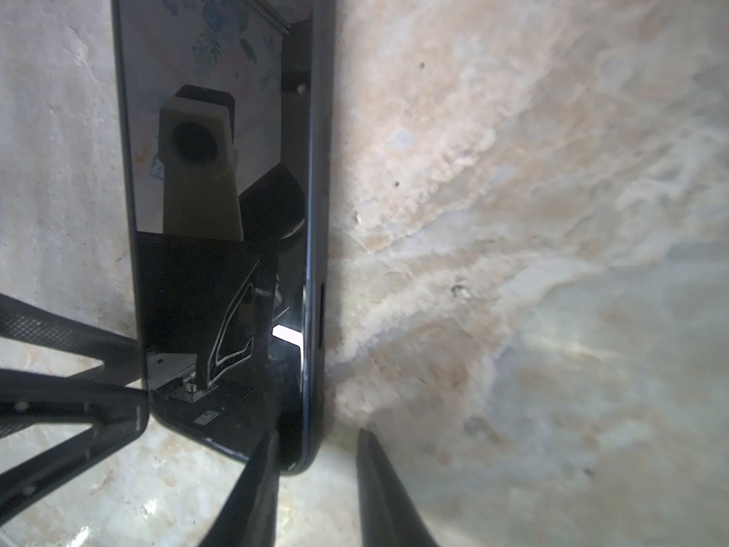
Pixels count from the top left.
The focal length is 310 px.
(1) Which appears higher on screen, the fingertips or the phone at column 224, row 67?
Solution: the phone at column 224, row 67
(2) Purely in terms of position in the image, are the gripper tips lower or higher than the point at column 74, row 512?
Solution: higher
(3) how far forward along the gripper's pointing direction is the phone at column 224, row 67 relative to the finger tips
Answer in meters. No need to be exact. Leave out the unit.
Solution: 0.04
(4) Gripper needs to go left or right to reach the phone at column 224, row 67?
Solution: left
